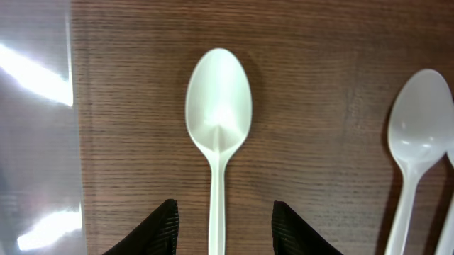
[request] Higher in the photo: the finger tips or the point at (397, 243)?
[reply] the finger tips
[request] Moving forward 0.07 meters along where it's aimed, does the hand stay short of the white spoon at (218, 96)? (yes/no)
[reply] no
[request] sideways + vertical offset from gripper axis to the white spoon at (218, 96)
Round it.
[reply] 0.00 meters left and 0.03 meters up
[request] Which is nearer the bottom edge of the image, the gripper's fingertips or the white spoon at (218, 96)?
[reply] the gripper's fingertips
